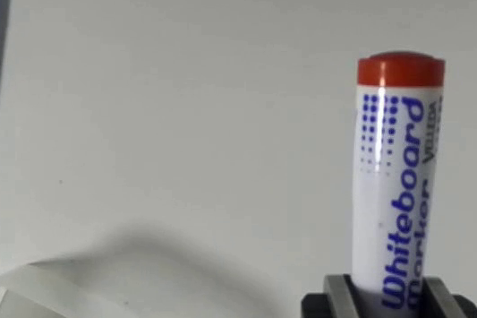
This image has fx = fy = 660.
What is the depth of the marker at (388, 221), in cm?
15.0
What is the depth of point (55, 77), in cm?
32.2
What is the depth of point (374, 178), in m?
0.15
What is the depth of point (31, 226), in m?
0.35
